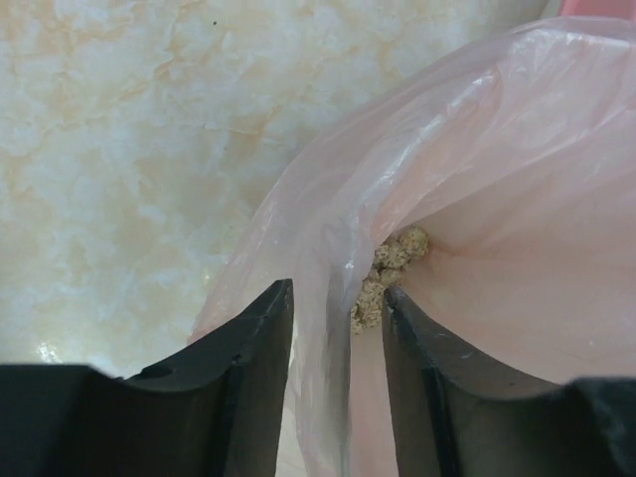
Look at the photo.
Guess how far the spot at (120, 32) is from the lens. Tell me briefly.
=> About 37.8 centimetres from the camera.
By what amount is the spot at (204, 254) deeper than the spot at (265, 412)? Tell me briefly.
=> I'd say 30.3 centimetres.
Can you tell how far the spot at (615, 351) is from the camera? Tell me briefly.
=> 22.9 centimetres.
